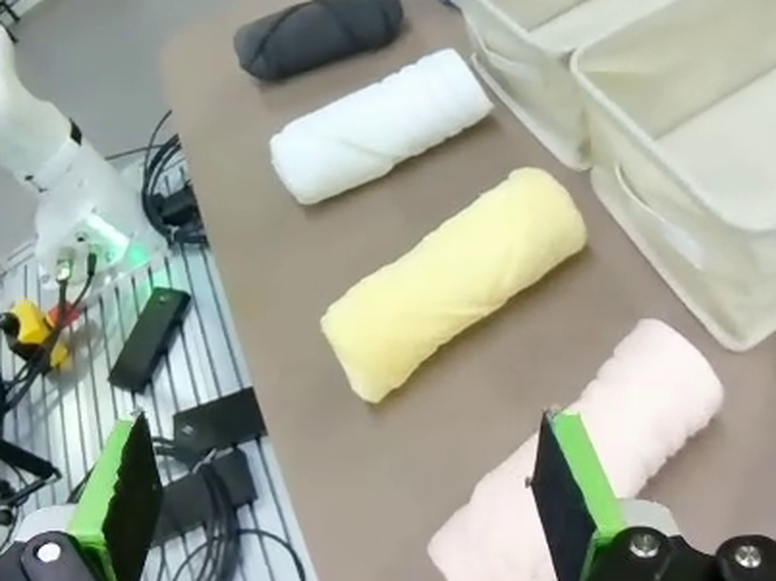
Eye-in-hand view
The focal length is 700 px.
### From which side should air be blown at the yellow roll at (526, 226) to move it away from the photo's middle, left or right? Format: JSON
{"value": "left"}

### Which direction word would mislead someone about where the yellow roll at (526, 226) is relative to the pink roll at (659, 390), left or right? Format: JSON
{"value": "right"}

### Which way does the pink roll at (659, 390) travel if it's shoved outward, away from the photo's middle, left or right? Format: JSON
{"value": "right"}

